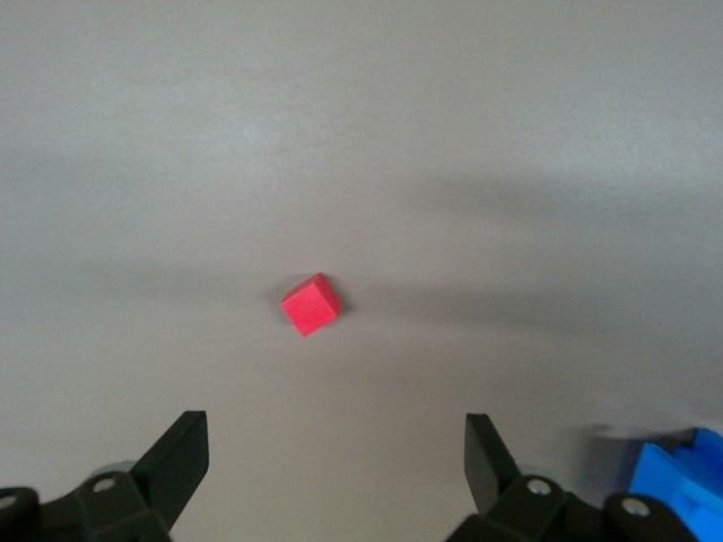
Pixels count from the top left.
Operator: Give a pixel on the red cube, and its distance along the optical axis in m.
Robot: (311, 306), 0.349 m
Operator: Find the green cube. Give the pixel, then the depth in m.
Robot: Can't see any green cube.
